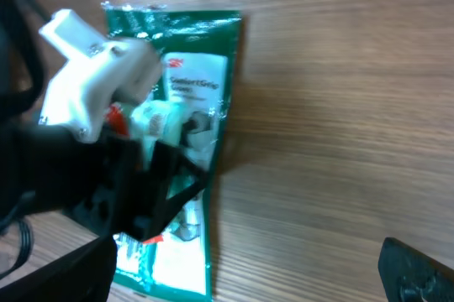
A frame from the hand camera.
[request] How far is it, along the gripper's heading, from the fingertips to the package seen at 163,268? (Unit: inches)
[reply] 5.9 inches
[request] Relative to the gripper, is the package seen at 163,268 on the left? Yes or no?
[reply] yes
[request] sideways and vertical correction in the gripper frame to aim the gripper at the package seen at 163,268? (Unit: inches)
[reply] left 3.8 inches, then down 7.0 inches
